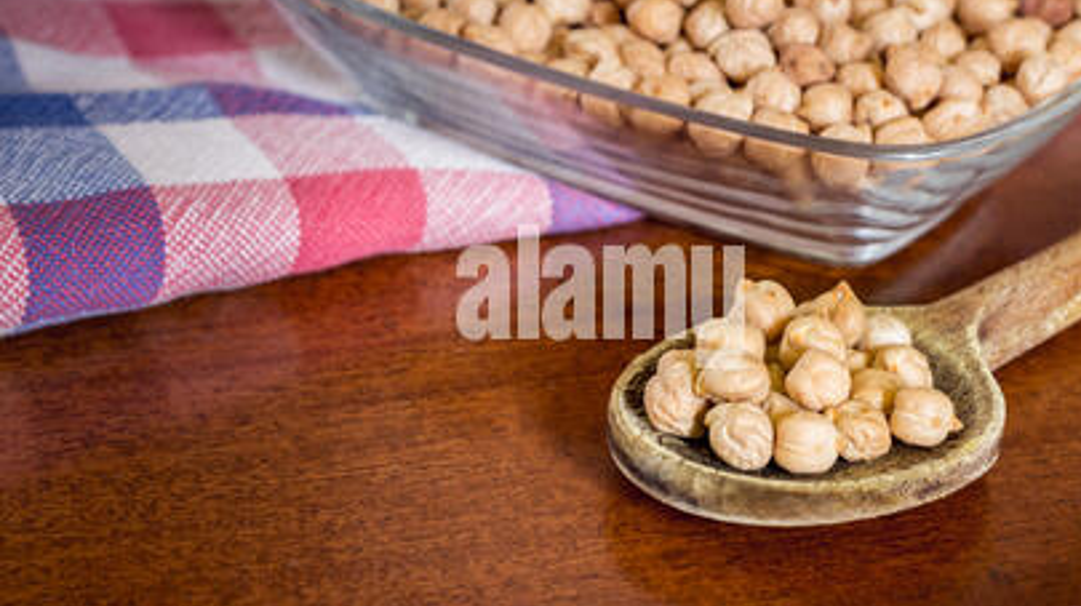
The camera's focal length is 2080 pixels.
The chickpea seen at (922, 417) is roughly 0.008 m across.
Looking through the camera, the chickpea seen at (922, 417) is about 0.305 m away.
